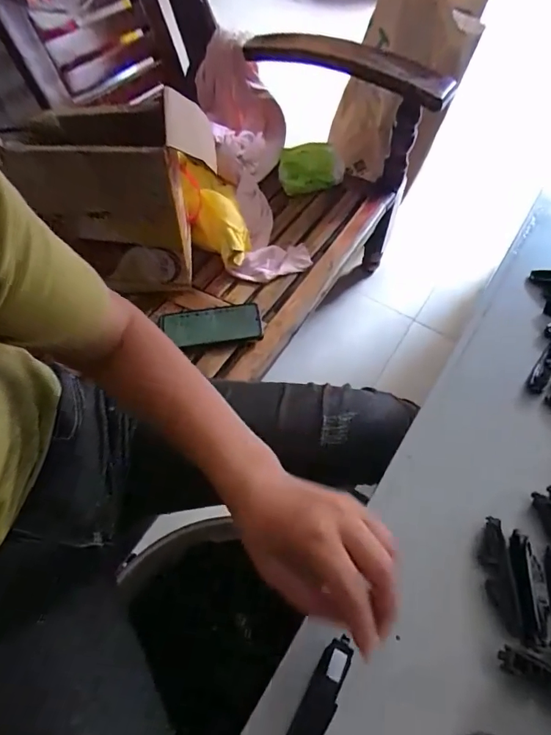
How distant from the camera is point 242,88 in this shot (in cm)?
109.7

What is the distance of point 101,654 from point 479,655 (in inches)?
13.19

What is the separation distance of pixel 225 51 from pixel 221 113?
14.4cm

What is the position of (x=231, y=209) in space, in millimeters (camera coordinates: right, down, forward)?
(-79, -301, 860)

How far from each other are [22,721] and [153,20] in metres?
1.149

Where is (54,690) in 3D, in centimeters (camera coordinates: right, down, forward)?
(-18.6, 27.4, 39.3)

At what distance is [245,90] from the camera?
110.2 centimetres

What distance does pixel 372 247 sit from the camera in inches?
48.83

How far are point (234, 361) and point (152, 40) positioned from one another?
29.43 inches

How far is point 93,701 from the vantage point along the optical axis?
397 millimetres

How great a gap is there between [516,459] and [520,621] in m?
0.131

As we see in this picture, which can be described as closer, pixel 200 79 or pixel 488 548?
pixel 488 548

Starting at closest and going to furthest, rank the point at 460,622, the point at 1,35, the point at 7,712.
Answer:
the point at 460,622 → the point at 7,712 → the point at 1,35

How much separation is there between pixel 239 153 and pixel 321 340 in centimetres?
50.0

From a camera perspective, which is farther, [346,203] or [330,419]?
[346,203]

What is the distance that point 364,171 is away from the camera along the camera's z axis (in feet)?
4.280

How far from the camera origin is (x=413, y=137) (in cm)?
94.1

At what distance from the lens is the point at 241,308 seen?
2.610 ft

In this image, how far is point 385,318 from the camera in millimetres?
1201

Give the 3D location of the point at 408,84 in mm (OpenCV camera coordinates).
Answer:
(262, -552, 850)

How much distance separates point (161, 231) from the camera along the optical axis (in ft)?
2.437

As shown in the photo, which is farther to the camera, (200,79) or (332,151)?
(200,79)

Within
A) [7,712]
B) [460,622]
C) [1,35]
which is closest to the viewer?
[460,622]
